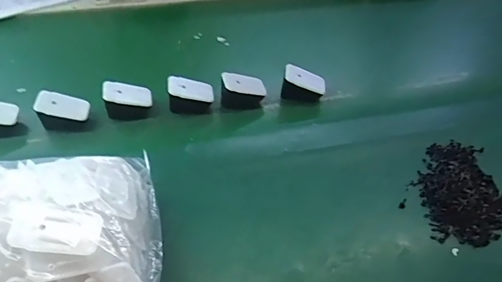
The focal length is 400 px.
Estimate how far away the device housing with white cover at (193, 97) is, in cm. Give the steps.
Edges: (167, 92), (213, 92)
Actual size: about 7.2 cm
Size in pixels = 213 - 167 = 46 px
Depth = focal length * actual size / size in pixels = 400 * 7.2 / 46 = 62.6 cm
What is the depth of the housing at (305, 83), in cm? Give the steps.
Edges: (283, 80), (325, 88)
Actual size: about 7.1 cm
Size in pixels = sqrt((325 - 283)^2 + (88 - 80)^2) = 43 px
Depth = focal length * actual size / size in pixels = 400 * 7.1 / 43 = 66.0 cm
